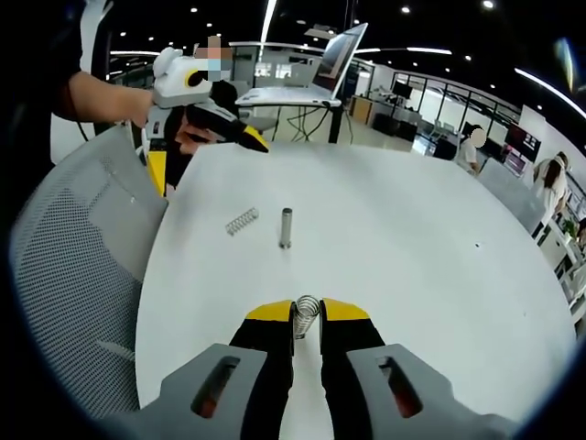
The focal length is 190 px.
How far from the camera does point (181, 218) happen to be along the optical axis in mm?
261

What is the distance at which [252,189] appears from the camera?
1.122 ft

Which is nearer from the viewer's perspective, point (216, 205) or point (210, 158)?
point (216, 205)

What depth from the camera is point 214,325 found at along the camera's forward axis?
15.5cm

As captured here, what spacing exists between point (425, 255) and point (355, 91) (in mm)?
5865

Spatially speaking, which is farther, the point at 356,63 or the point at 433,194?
the point at 356,63

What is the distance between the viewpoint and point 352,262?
0.788 ft

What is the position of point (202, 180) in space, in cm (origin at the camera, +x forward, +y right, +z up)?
(35.2, -19.9, 7.5)

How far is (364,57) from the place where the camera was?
4.127 meters

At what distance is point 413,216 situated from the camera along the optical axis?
1.116 feet

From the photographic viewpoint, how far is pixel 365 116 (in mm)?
4317

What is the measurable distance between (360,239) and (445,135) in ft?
17.303

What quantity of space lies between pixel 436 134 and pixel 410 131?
864 mm

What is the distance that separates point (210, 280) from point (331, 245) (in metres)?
0.163

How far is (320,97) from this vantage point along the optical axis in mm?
435

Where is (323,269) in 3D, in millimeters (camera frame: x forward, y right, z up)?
(228, 27, -63)

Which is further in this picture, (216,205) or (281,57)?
(281,57)

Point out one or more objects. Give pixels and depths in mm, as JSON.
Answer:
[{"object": "bare metal pin", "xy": [286, 227], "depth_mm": 225}, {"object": "loose spring", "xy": [241, 220], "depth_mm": 269}]
